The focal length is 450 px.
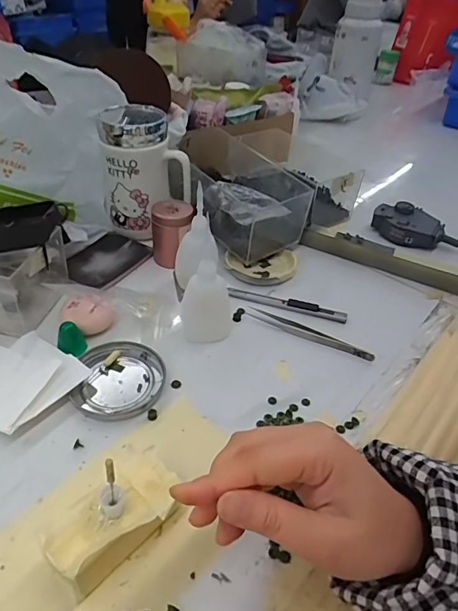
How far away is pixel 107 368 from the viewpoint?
0.392 metres

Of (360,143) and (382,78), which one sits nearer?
(360,143)

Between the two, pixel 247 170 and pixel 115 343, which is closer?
pixel 115 343

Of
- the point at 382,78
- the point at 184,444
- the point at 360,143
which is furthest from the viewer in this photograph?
the point at 382,78

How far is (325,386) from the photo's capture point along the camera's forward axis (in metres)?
0.395

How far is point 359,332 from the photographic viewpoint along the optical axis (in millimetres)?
451

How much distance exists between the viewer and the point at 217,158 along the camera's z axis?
24.88 inches

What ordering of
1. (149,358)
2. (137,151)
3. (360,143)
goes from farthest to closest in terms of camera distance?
(360,143)
(137,151)
(149,358)

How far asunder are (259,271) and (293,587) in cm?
32.3

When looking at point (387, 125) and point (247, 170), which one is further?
point (387, 125)

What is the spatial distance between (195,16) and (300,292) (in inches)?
52.07

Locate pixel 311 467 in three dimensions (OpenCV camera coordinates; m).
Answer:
(0.042, 0.083, 0.231)

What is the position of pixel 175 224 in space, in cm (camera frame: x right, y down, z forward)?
(-5.7, -8.6, 47.9)

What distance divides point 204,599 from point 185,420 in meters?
0.124

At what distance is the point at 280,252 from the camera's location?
537 mm

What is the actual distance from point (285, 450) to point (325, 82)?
86.7cm

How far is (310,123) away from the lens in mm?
944

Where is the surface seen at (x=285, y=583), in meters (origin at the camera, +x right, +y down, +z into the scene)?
(0.034, 0.167, 0.272)

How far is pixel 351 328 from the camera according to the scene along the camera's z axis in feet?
1.478

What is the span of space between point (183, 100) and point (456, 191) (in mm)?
649

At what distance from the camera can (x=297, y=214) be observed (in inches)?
21.27

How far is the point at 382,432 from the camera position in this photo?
1.168 feet

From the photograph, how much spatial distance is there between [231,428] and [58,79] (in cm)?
40.8
